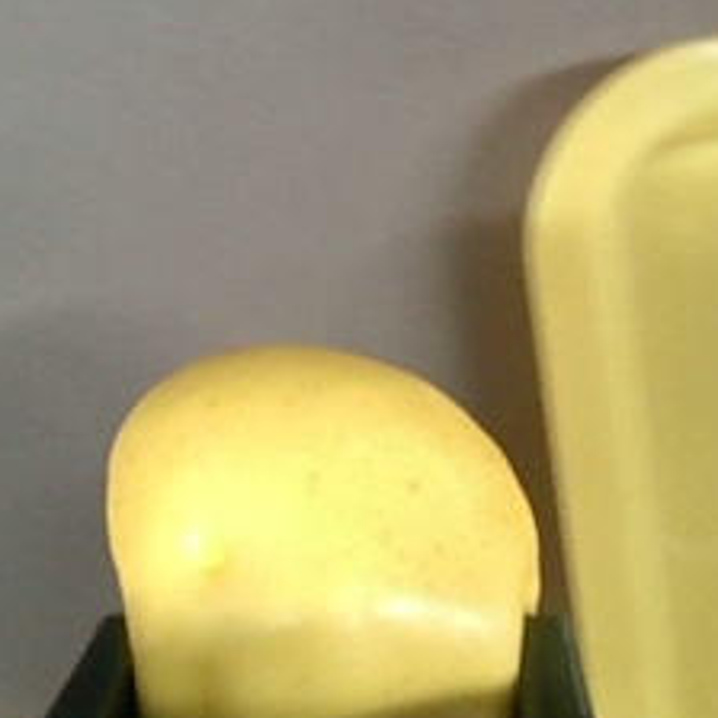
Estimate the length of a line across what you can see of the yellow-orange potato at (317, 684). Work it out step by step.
Real size ≈ 4.3 cm
Endpoints: (136, 684), (517, 684)
Size in the image = 517 − 136 = 381 px
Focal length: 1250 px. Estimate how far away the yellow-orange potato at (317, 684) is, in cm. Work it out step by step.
Distance = focal length × real size ÷ size in the image = 1250 × 4.3 ÷ 381 = 14.1 cm
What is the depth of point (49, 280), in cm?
23.2
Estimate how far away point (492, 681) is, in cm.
13.9
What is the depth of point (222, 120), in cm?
22.8
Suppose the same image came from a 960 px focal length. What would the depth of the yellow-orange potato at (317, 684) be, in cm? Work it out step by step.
Distance = focal length × real size ÷ size in the image = 960 × 4.3 ÷ 381 = 10.8 cm
